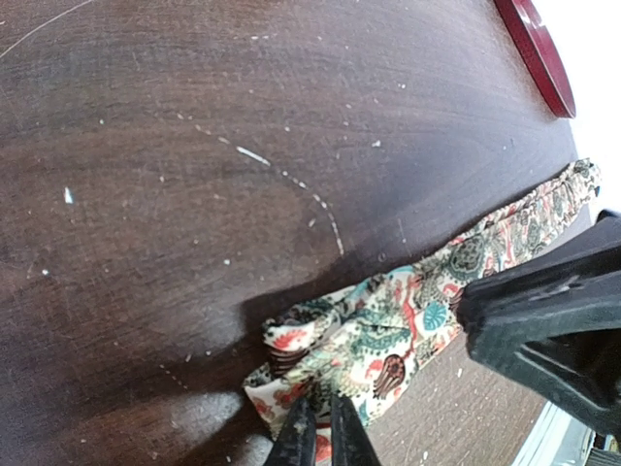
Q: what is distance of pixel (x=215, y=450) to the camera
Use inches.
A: 3.4 inches
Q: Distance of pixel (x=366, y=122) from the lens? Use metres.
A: 0.138 metres
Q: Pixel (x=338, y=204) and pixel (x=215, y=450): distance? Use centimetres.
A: 9.8 centimetres
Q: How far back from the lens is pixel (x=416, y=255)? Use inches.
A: 5.8 inches
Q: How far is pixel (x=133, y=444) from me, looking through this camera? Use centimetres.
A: 7.3 centimetres
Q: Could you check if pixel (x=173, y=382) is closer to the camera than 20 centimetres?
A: yes
